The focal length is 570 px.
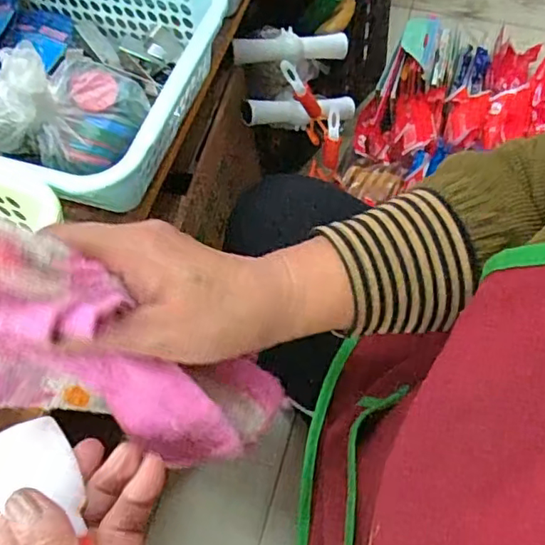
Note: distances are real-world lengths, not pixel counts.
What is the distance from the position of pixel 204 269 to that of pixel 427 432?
0.133 m

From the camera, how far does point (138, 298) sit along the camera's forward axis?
290 millimetres

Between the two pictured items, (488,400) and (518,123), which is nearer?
(488,400)

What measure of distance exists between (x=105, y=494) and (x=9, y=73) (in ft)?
1.022

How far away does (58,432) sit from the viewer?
1.001 feet

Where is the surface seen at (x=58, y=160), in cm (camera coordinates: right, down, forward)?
(-17.1, -9.3, 48.0)

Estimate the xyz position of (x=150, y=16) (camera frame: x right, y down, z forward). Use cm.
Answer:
(-11.8, -25.7, 57.1)

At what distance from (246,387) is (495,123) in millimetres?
556

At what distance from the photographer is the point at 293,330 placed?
12.33 inches

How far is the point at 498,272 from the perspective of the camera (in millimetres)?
247

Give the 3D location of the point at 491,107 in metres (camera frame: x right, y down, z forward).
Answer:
(0.303, -0.227, 0.742)

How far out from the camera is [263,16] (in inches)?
34.69

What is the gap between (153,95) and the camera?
0.561 m

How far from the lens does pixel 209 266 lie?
296mm

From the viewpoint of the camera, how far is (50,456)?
0.295m

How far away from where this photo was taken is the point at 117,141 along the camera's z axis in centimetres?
47.1

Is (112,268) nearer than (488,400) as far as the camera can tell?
No

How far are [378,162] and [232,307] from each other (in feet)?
1.711

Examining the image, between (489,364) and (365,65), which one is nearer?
(489,364)

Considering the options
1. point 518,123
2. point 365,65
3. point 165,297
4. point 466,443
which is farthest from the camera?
point 365,65

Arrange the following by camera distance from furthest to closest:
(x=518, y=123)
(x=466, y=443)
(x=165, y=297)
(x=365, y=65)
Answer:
(x=365, y=65) > (x=518, y=123) > (x=165, y=297) > (x=466, y=443)

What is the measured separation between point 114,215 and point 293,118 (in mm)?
274

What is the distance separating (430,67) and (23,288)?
654mm
